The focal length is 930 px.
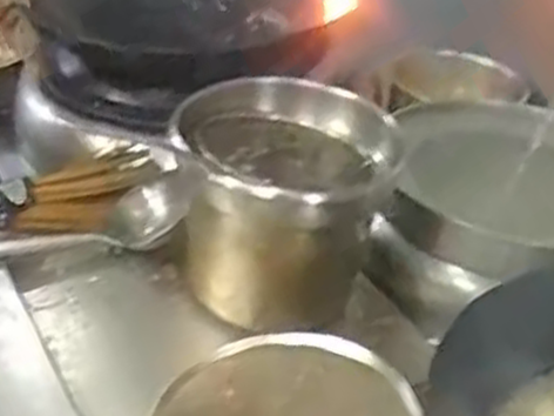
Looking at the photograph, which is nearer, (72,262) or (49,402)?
(49,402)

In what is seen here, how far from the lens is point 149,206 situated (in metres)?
1.113

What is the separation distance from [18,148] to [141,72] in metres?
0.228

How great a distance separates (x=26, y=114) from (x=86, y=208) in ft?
0.842

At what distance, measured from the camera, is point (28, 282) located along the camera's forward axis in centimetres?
101.6

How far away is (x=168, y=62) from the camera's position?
1.258 m

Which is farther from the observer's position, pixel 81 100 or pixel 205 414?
pixel 81 100

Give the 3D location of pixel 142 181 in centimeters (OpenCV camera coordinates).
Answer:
(-16.9, -3.3, 115.5)

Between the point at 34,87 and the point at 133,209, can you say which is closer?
the point at 133,209

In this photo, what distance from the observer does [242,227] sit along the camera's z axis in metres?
0.927

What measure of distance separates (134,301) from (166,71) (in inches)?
15.00

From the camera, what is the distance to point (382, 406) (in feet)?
2.871

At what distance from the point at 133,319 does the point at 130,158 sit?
0.239 m

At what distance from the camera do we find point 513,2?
1816 mm

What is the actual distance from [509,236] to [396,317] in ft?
0.524

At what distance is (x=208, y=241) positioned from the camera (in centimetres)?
94.6

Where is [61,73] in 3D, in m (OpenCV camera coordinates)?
(-0.302, -0.189, 1.278)

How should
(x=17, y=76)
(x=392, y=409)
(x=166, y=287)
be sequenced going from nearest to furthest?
(x=392, y=409) → (x=166, y=287) → (x=17, y=76)

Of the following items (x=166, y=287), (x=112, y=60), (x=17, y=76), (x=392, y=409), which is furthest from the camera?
(x=17, y=76)

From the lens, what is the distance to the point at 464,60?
1.486 m

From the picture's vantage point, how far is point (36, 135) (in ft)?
4.325

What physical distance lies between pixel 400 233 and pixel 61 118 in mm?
513

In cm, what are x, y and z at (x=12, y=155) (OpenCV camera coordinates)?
(-39.0, -7.7, 133.7)
